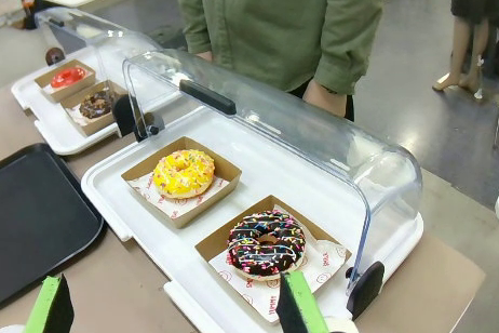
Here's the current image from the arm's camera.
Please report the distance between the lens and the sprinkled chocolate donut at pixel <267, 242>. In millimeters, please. ~440 mm
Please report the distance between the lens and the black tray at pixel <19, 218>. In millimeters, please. ~608 mm
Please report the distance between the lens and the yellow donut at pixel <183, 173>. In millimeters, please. ~568 mm
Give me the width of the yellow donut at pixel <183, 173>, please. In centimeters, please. ~9.1 cm
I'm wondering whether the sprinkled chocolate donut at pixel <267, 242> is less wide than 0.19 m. yes
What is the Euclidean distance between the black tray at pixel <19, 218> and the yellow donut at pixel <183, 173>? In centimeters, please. ~29.2 cm
